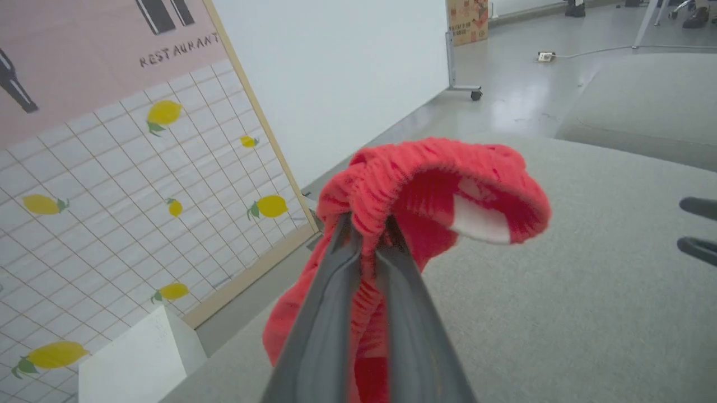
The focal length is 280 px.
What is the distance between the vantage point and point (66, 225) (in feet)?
1.73

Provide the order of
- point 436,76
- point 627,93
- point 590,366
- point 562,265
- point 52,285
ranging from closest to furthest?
point 590,366
point 562,265
point 52,285
point 627,93
point 436,76

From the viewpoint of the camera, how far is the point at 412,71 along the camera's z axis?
1346mm

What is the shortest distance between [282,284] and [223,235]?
235mm

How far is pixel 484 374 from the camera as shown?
9.50 inches

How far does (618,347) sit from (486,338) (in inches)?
4.45

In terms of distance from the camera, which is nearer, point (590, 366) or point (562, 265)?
point (590, 366)

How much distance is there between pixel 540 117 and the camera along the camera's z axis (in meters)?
1.29

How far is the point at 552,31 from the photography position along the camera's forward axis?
7.180ft

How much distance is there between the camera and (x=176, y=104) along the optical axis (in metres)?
0.60

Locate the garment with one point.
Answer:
(425, 184)

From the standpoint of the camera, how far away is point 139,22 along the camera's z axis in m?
0.52

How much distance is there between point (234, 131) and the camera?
2.298 feet

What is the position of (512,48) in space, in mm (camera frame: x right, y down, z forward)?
(1232, -1116, 2112)

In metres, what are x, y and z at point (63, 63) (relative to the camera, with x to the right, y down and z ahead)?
(-0.520, -0.226, 0.460)

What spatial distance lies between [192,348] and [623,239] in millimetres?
870

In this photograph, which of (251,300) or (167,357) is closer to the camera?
(167,357)

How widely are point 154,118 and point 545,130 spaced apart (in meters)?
1.42
